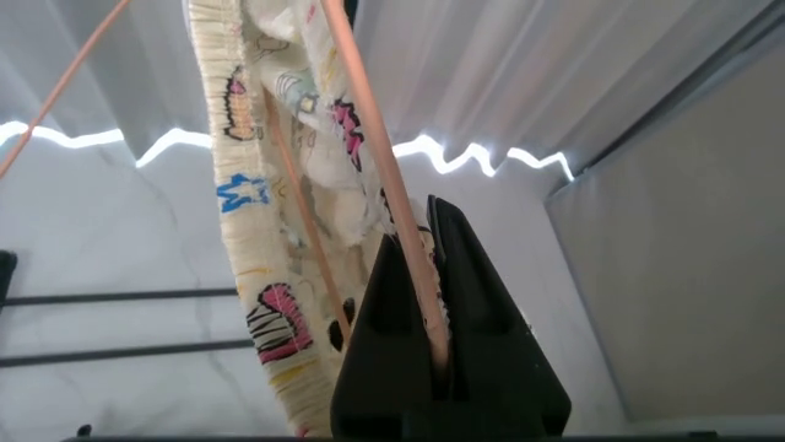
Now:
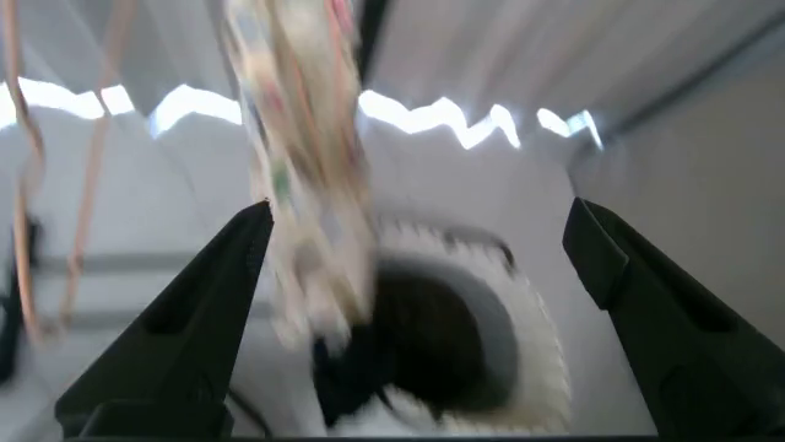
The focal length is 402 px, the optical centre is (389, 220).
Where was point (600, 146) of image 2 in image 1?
[571, 179]
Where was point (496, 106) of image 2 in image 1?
[472, 143]
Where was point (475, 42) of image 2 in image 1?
[447, 79]
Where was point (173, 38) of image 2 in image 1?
[164, 77]
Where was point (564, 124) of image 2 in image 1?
[537, 161]
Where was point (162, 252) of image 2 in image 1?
[143, 285]
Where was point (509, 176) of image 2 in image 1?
[488, 206]
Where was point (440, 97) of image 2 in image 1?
[420, 133]
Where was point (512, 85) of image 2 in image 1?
[484, 120]
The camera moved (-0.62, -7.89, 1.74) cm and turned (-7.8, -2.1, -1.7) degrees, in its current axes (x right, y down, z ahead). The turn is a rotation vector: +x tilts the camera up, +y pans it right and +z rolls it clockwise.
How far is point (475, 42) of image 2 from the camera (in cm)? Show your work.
Match in image 1: (447, 79)
Lens distortion: small
With the camera's turn undone = (447, 79) rotated by (7.8, 2.1, 1.7) degrees = (471, 15)
Parallax in y = 15 - 42 = -27 px
Pixels from centre = 15 - 220 = -205 px
Depth = (focal length * move down - pixels from centre * move ahead) / parallax = (402 * (-7.89) - (-205) * 1.74) / (-27) = (-3171.78 - (-356.7)) / (-27) = -2815.08 / (-27) = 104.3 cm
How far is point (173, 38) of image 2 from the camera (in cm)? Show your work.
Match in image 1: (164, 77)
Lens distortion: small
With the camera's turn undone = (164, 77) rotated by (7.8, 2.1, 1.7) degrees = (175, 9)
Parallax in y = 9 - 38 = -29 px
Pixels from centre = 9 - 220 = -211 px
Depth = (focal length * move down - pixels from centre * move ahead) / parallax = (402 * (-7.89) - (-211) * 1.74) / (-29) = (-3171.78 - (-367.14)) / (-29) = -2804.64 / (-29) = 96.7 cm
